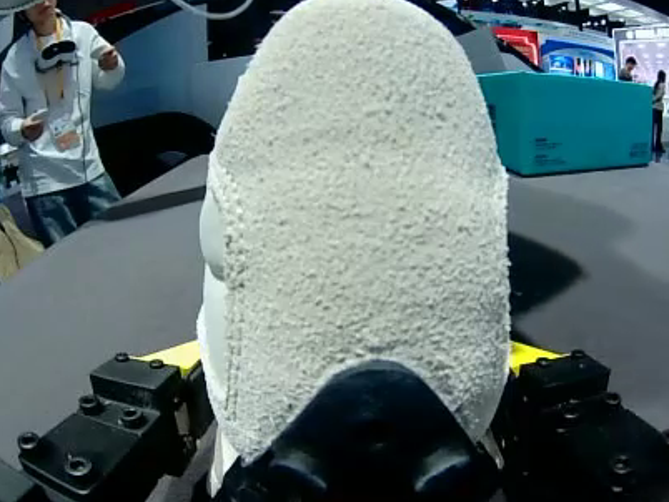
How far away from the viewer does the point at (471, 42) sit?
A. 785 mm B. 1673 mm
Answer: A
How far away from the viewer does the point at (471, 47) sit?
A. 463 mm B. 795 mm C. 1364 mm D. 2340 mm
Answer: B
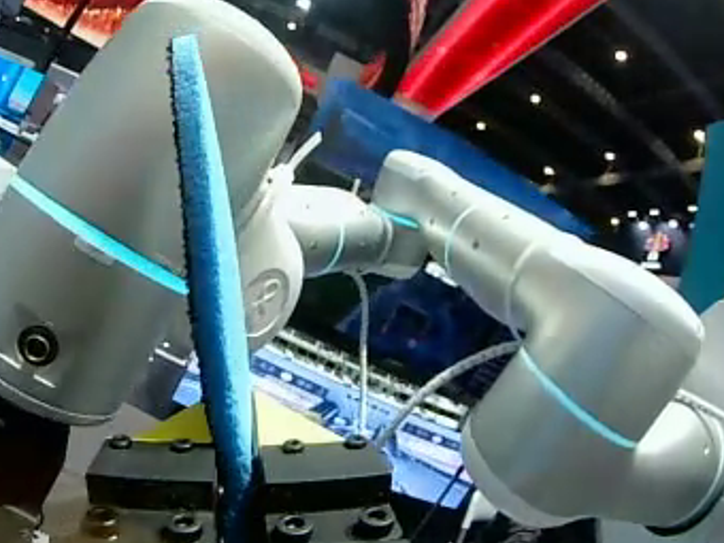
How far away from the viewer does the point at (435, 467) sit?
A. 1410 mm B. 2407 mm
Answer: B
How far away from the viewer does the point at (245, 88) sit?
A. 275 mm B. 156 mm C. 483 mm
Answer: B
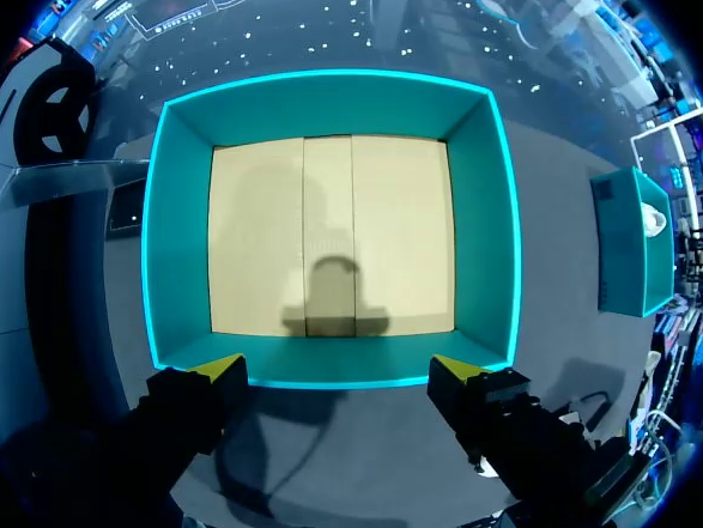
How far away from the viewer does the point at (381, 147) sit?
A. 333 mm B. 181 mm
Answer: A
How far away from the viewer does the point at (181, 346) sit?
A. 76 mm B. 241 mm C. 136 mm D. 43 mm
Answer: B
